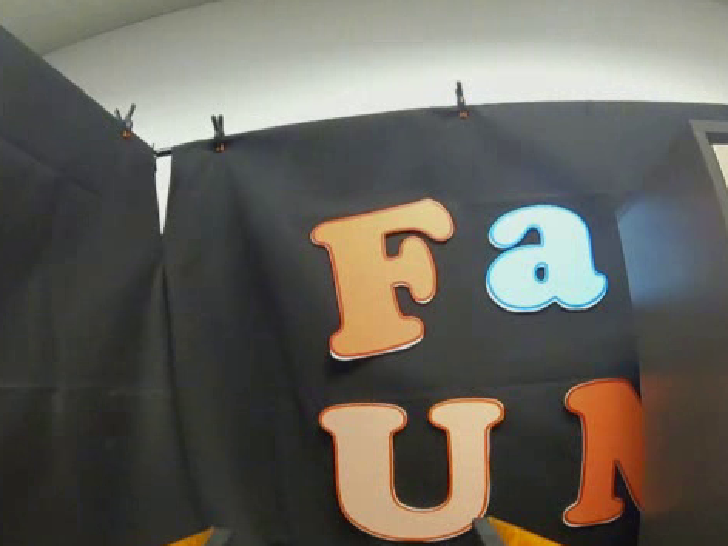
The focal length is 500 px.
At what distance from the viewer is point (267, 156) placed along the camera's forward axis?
1055 mm

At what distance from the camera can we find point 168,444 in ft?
2.582

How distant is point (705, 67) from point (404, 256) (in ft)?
5.623

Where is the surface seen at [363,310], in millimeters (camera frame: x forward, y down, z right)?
(914, 80, -1)

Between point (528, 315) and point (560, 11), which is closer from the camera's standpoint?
point (528, 315)

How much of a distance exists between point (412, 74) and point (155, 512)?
5.650 feet

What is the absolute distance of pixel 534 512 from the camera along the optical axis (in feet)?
2.409

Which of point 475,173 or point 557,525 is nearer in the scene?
point 557,525

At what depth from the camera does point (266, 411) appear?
903 millimetres

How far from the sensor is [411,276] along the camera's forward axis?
0.918m

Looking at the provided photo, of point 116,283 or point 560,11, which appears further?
point 560,11

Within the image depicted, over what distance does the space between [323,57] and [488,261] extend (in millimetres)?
1357

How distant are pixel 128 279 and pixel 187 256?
15.6 cm

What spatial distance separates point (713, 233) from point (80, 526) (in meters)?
0.897

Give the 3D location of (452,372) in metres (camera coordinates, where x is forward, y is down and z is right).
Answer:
(0.849, 0.199, 0.159)

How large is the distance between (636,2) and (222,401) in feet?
7.637

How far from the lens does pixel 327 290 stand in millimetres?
936

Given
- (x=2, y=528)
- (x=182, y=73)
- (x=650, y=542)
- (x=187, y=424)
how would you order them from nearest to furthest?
1. (x=2, y=528)
2. (x=650, y=542)
3. (x=187, y=424)
4. (x=182, y=73)

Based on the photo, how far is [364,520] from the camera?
2.637ft

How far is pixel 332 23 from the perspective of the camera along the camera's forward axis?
1830 mm

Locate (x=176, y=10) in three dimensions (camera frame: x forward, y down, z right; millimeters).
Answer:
(2099, -1576, -946)

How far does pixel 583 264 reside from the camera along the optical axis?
2.804ft

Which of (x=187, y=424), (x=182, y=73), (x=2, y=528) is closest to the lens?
(x=2, y=528)
